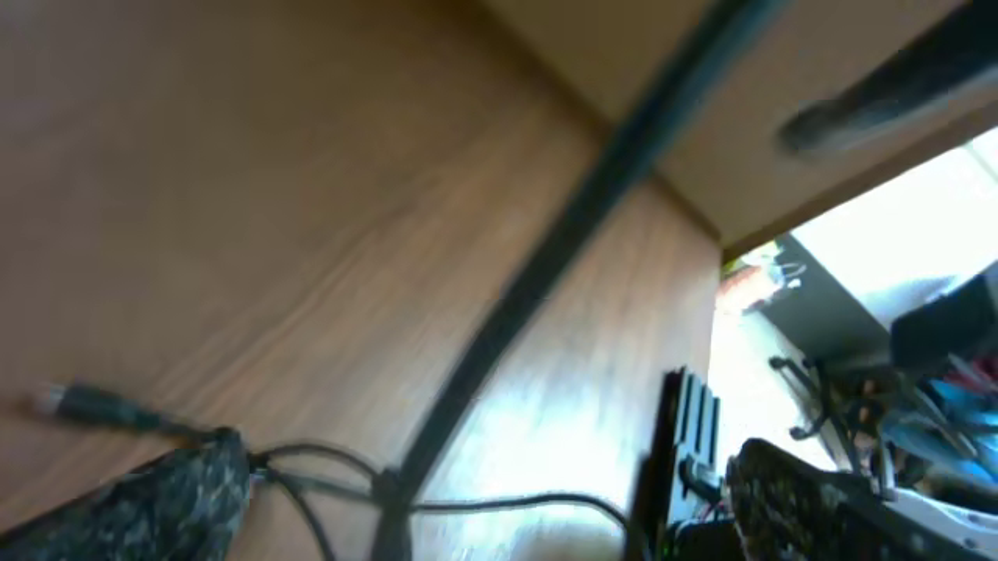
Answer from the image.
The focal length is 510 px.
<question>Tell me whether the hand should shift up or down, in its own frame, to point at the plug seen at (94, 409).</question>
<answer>Move down.</answer>
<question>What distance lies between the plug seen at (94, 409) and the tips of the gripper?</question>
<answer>Looks like 0.263 m.</answer>
